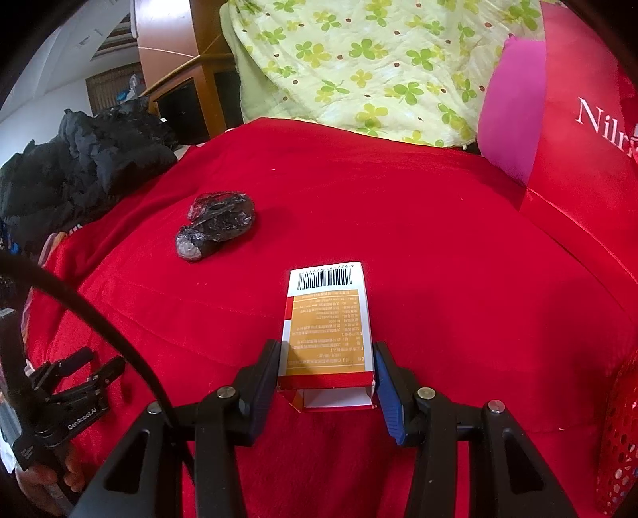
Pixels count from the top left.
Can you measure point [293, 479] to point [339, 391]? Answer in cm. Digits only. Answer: 6.3
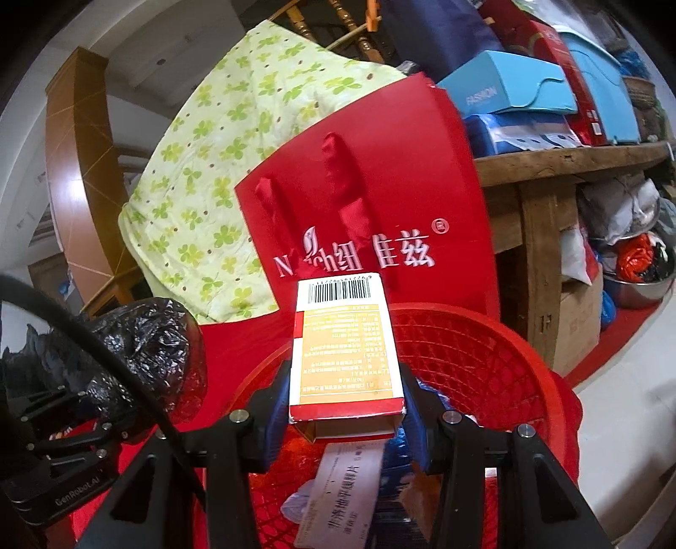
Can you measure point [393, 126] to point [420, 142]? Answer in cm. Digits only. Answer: 2.8
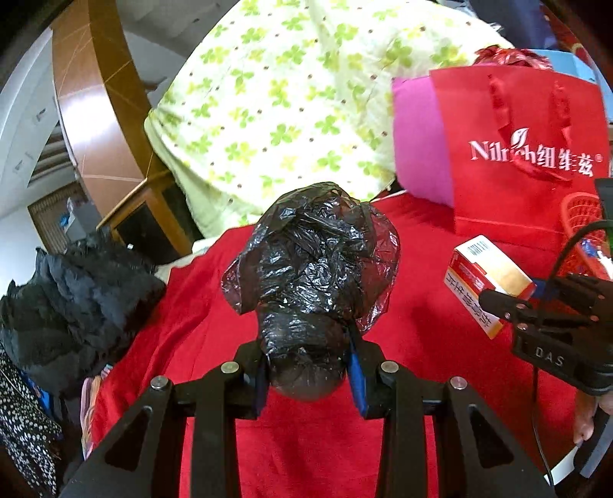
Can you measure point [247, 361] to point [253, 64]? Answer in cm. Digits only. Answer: 111.5
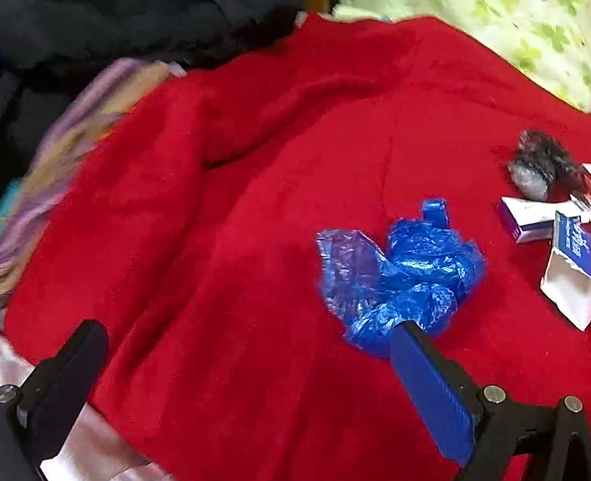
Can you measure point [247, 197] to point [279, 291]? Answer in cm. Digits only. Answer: 10.7
